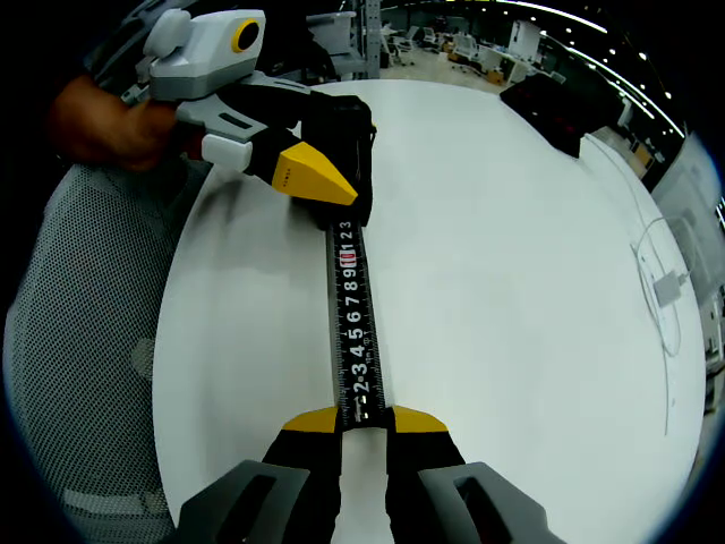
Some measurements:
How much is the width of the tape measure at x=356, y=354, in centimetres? That'd be about 2.2 centimetres.
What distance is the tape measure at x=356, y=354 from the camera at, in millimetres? Close to 117 millimetres.
